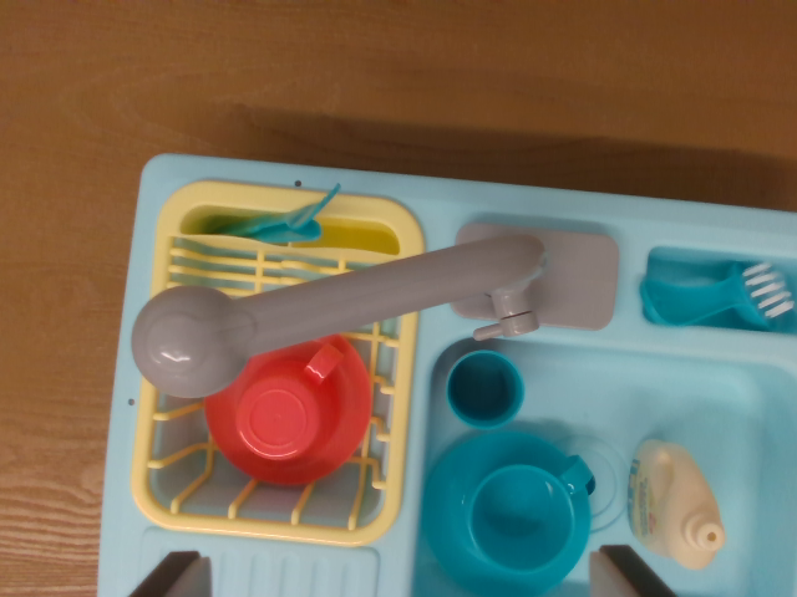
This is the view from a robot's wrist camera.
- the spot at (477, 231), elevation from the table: 0.110 m
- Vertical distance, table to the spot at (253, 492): 0.069 m
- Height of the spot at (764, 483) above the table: 0.046 m
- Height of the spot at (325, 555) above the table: 0.098 m
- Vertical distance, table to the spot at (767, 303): 0.084 m
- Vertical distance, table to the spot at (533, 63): 0.000 m
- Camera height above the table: 0.499 m
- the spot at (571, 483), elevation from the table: 0.074 m
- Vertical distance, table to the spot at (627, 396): 0.031 m
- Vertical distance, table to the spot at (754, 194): 0.000 m
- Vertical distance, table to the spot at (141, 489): 0.109 m
